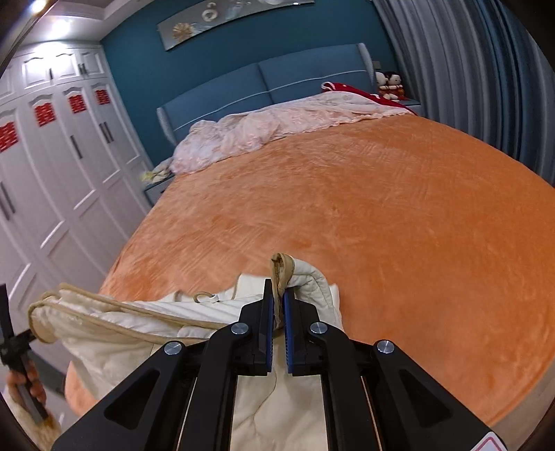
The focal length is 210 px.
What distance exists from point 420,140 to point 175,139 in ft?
5.967

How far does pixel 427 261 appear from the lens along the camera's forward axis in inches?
12.46

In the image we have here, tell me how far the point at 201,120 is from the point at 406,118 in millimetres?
1506

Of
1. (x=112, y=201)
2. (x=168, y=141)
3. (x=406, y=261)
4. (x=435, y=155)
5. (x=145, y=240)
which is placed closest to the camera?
(x=406, y=261)

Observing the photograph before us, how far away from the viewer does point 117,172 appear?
1406mm

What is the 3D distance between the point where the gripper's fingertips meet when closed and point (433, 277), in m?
0.307

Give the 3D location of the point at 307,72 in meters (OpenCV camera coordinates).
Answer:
(0.240, -1.304, 1.387)

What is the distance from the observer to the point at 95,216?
1109mm

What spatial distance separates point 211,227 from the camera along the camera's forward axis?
665 mm

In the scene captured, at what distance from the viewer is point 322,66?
4.440ft

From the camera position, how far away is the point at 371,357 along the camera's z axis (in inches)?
2.50

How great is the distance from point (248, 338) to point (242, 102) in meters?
1.815

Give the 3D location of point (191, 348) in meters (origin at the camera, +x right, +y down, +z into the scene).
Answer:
(-0.033, 0.044, 0.069)

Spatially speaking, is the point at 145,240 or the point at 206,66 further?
the point at 206,66

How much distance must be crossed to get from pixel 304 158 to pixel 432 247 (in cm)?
67.3

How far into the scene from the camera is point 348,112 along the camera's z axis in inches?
46.66

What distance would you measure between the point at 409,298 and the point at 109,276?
3.112ft

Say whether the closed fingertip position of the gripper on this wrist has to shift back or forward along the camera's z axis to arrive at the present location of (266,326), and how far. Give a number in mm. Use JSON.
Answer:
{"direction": "back", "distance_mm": 49}

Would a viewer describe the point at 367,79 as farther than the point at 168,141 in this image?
No

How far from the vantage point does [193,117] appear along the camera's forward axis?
4.987ft

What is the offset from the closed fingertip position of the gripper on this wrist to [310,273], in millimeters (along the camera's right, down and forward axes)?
(18, -11, 0)

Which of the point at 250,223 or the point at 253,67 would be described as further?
the point at 253,67

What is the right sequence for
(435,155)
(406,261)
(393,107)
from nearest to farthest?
1. (406,261)
2. (435,155)
3. (393,107)

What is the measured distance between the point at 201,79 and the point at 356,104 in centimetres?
131.7

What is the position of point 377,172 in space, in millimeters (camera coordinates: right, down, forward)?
(314, -189, 613)

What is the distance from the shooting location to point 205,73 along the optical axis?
141.5 cm

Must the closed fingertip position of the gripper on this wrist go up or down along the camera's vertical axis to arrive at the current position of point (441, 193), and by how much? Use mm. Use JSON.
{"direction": "up", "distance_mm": 138}
